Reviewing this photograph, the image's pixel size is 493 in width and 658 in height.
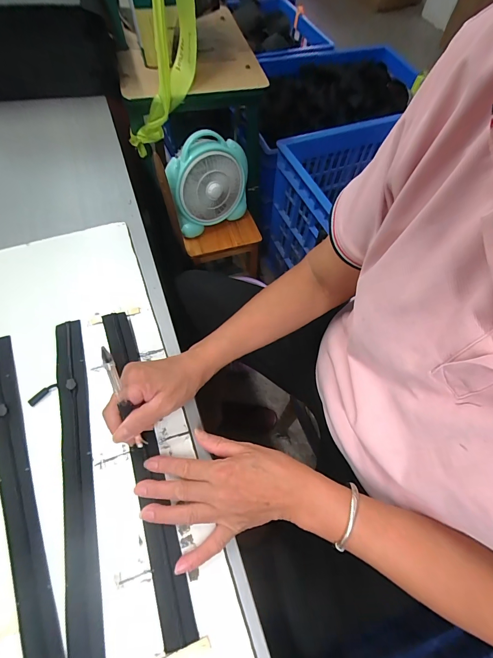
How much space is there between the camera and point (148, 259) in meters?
0.492

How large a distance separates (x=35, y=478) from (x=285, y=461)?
0.267 m

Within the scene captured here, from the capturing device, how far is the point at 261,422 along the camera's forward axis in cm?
108.0

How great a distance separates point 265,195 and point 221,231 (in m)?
0.325

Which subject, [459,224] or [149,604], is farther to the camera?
[149,604]

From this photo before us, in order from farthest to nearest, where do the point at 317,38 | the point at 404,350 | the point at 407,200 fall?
the point at 317,38, the point at 404,350, the point at 407,200

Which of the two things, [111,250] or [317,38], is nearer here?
[111,250]

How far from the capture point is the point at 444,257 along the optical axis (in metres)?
0.222

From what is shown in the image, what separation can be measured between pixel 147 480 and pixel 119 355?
0.493ft

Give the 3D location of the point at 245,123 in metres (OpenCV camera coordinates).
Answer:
(-0.002, -0.756, 1.181)

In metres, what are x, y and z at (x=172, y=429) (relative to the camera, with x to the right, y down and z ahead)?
(-0.086, 0.117, 0.375)

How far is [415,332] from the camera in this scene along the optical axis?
0.256m

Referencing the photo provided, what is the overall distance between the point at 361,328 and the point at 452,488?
0.476ft

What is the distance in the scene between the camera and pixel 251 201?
3.796 feet

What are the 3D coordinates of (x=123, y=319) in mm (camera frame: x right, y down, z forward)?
(-165, -13, 430)

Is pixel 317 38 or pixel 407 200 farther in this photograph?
pixel 317 38

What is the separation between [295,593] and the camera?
418 millimetres

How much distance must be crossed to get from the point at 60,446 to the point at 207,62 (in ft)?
2.875

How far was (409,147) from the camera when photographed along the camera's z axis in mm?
223

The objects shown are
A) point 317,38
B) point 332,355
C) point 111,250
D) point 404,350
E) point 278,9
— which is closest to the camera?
point 404,350

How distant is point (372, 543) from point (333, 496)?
0.049m

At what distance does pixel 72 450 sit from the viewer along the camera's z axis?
1.167 feet

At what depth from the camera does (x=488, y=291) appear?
0.203 m
